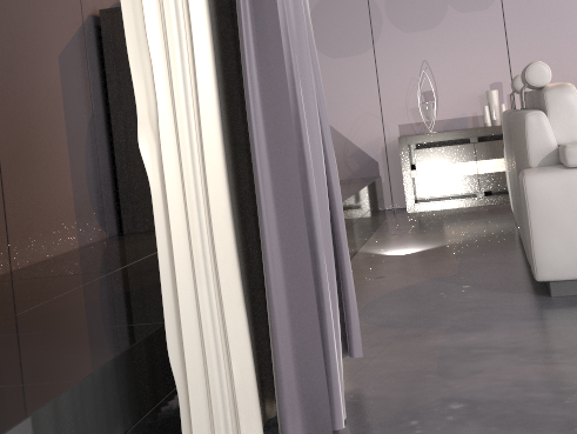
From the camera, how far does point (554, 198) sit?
3725 millimetres

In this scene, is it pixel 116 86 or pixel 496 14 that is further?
pixel 496 14

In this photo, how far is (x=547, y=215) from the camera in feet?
12.3

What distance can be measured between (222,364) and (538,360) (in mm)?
1109

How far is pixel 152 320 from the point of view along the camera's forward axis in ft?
8.01

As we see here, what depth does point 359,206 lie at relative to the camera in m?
6.02

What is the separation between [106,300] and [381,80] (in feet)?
17.8

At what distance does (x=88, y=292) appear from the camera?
305 cm

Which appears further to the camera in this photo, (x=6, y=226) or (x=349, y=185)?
(x=349, y=185)

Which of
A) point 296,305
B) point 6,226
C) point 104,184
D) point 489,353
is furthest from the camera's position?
point 104,184

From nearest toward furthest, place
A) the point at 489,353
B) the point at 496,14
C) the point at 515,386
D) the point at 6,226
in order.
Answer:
the point at 515,386, the point at 489,353, the point at 6,226, the point at 496,14

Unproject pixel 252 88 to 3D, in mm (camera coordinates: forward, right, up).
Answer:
(2331, -82, 288)

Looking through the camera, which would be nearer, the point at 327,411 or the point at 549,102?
the point at 327,411

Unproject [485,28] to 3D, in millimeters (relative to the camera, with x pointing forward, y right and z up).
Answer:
(7802, 1495, 1419)

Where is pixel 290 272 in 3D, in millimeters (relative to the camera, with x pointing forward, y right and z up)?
(2382, 5, -122)

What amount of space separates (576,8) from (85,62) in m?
4.33

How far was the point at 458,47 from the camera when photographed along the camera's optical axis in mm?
7861

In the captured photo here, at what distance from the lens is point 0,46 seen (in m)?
3.90

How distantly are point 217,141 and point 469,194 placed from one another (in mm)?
5715

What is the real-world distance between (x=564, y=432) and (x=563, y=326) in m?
1.06

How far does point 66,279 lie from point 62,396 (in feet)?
5.43

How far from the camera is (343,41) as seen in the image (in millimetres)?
8007

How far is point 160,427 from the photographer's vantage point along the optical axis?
2296 millimetres
